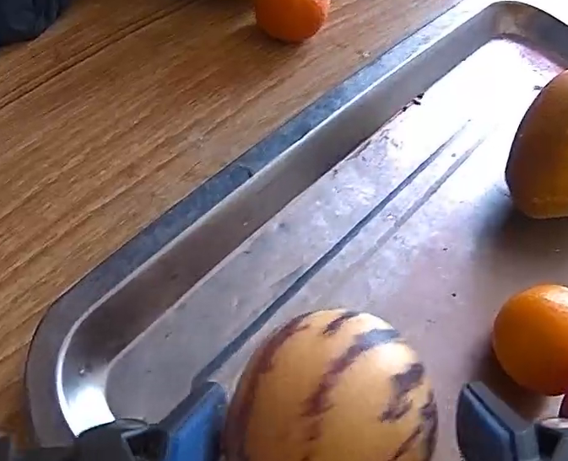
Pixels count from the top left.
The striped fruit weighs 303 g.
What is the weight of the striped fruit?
303 g

Depth reading at the point at (405, 350)?
12.8cm.

Range to the point at (361, 215)?
22.2cm.

Could you estimate how far the point at (90, 457) is from the camera?
9.0cm.

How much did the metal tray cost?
Can't tell from the photo.

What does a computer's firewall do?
It monitors network traffic and blocks connections that aren't allowed.

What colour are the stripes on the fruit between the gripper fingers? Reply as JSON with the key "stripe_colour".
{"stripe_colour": "purple"}

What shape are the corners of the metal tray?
Rounded

How much more distant from the viewpoint is the point at (75, 132) than the striped melon at pixel (332, 421)?
11.8cm.

